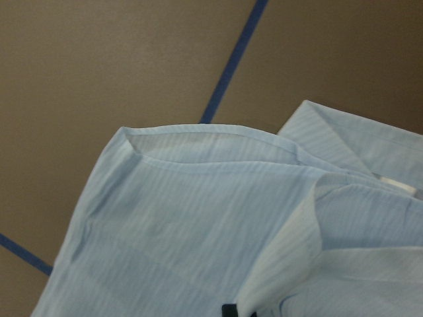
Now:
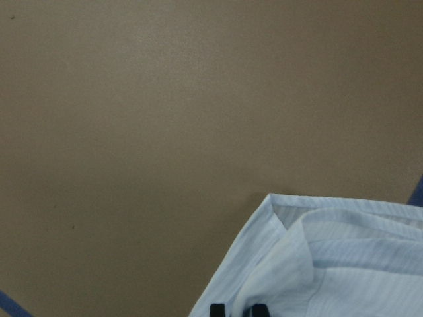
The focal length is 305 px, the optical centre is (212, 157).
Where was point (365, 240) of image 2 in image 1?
[158, 138]
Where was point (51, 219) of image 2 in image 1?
out of view
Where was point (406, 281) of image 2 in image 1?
[179, 160]
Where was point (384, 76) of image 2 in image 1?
[171, 35]
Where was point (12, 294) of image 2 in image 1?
out of view
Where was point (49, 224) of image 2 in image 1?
out of view
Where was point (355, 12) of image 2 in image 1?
out of view
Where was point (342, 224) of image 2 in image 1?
[146, 130]
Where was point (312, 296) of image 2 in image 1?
[127, 175]
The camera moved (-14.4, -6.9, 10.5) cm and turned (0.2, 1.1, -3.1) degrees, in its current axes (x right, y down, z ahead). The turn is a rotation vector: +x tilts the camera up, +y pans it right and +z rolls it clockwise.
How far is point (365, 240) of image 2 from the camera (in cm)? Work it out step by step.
Match in image 1: (158, 138)
Lens distortion: small
Corrected for the turn = (158, 138) rotated by (-0.2, -1.1, 3.1) degrees = (153, 136)
Parallax in x = 153 - 365 = -212 px
Pixels from centre = 153 - 212 = -59 px
Depth = (focal length · move right - pixels from centre · move ahead) / parallax = (305 · (-14.4) - (-59) · 10.5) / (-212) = (-4392 - (-619.5)) / (-212) = -3772.5 / (-212) = 17.8 cm
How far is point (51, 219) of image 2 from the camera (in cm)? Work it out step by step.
Match in image 1: out of view, so can't triangulate
Estimated depth ≈ 22.3 cm
